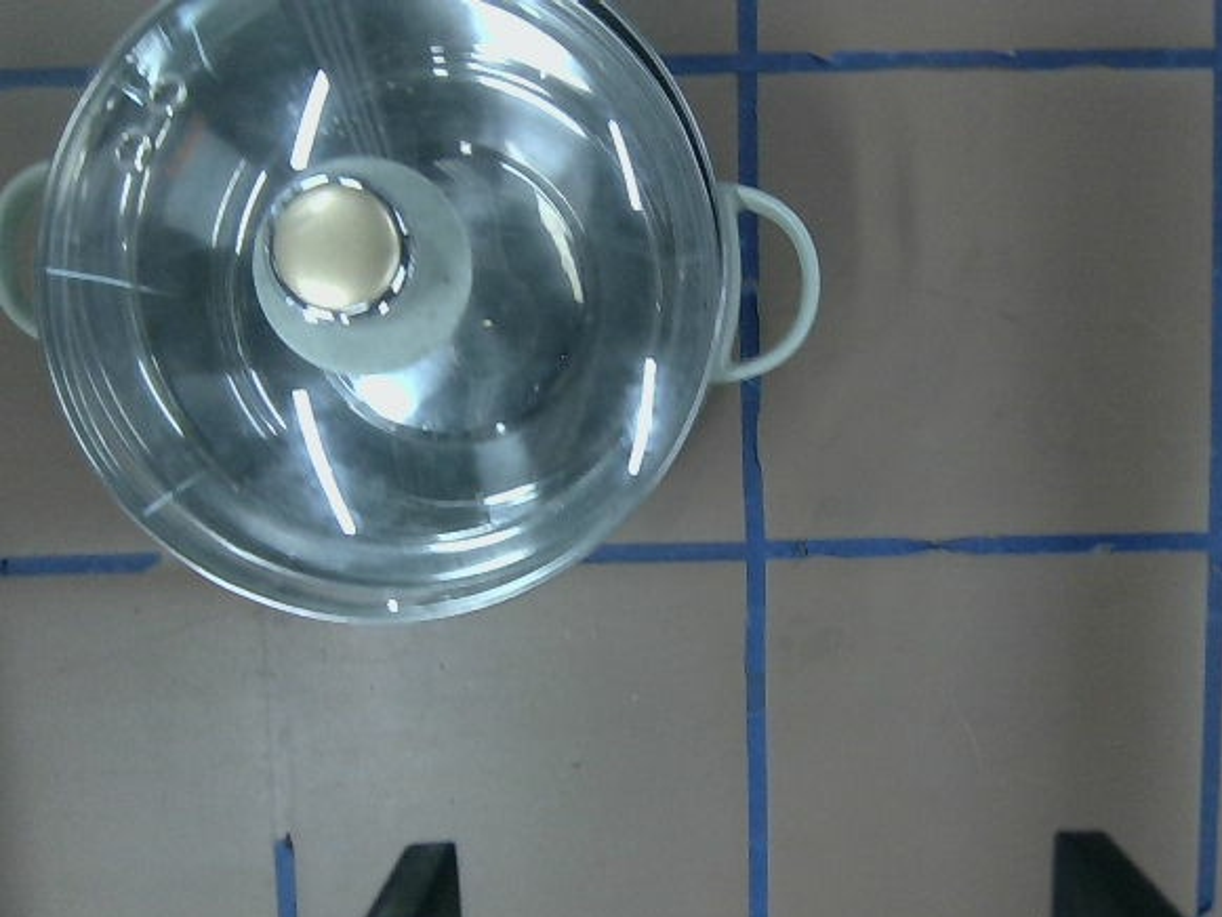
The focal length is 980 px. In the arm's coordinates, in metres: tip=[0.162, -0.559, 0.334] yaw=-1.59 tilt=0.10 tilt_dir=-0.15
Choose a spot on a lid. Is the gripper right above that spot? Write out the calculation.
Lid: at (385, 306)
Spot straight below the gripper: (696, 610)
Gap right in the picture ≈ -0.096 m
Gap up in the picture ≈ 0.118 m
Picture right, in the arm's axes = (cos(yaw), sin(yaw)) = (cos(-1.59), sin(-1.59)) = (-0.019, -1.000)
Picture up, in the arm's axes = (-sin(yaw), cos(yaw)) = (1.000, -0.019)
Move = gap right · picture right + gap up · picture up = -0.096 · (-0.019, -1.000) + 0.118 · (1.000, -0.019) = (0.120, 0.094) m
New position = tip + move = (0.162, -0.559) + (0.120, 0.094) = (0.282, -0.465) m
Distance to move = √(0.120² + 0.094²) = 0.152 m
Lined up (within 0.02 m)? 0.152 ≥ 0.02, so no
